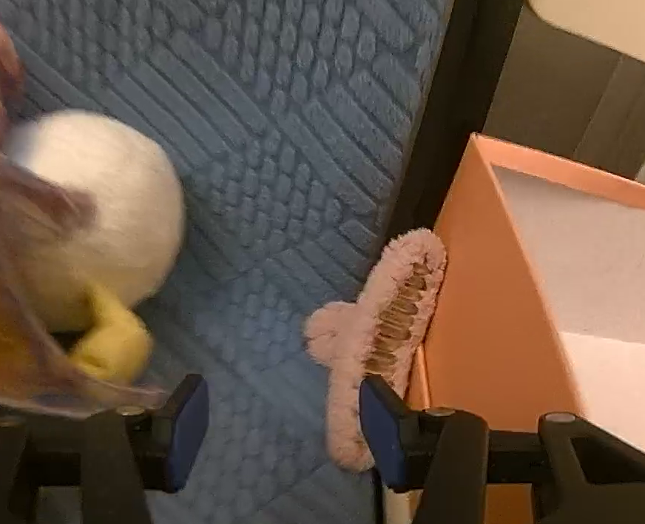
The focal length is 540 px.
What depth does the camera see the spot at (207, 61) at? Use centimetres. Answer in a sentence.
The spot at (207, 61) sits 23.4 cm from the camera.

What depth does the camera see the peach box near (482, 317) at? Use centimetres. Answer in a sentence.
The peach box near (482, 317) sits 19.1 cm from the camera.

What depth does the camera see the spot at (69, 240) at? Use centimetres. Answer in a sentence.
The spot at (69, 240) sits 18.9 cm from the camera.

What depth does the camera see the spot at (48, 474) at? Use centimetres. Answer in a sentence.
The spot at (48, 474) sits 7.6 cm from the camera.

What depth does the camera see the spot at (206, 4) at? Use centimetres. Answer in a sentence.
The spot at (206, 4) sits 21.8 cm from the camera.

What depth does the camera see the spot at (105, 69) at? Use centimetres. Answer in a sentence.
The spot at (105, 69) sits 23.4 cm from the camera.

